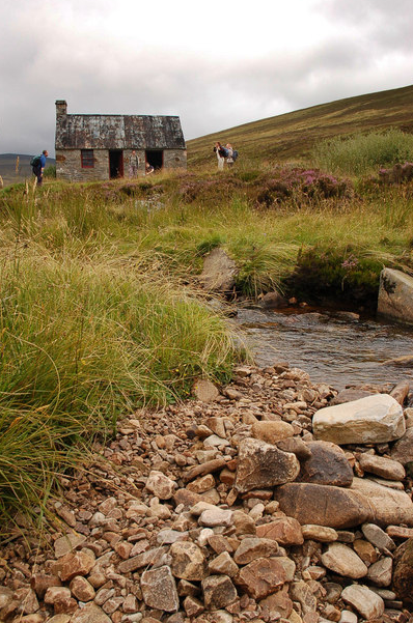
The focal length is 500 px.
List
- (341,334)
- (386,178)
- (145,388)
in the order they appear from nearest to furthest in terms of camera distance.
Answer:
(145,388) < (341,334) < (386,178)

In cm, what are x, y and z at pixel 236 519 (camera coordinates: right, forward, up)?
(13, 221, -93)

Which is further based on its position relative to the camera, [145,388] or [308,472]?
[145,388]

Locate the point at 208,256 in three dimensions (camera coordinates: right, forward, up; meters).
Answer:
(0.03, 8.93, 0.98)

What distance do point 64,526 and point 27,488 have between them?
0.24 meters

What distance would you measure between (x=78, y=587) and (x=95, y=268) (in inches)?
125

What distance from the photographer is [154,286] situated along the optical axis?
17.1ft

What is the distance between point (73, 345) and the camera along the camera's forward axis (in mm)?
2756

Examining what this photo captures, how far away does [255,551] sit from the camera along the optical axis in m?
2.03

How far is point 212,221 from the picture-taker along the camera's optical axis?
11.0 meters

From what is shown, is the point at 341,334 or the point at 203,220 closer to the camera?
the point at 341,334

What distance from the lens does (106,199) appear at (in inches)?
554

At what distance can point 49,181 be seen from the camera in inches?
1269

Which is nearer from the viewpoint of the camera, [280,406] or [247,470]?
[247,470]

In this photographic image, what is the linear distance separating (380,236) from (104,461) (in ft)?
24.7

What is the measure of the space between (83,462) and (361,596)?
55.2 inches

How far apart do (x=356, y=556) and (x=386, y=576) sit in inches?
5.6

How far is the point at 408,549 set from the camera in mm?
2091

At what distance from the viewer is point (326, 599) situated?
1.97 metres

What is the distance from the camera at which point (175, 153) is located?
36363 millimetres

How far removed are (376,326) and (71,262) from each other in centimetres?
412

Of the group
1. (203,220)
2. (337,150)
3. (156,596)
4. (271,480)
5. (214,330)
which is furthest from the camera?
(337,150)

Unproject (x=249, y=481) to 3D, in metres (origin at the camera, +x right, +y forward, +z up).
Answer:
(0.22, 2.50, -0.85)
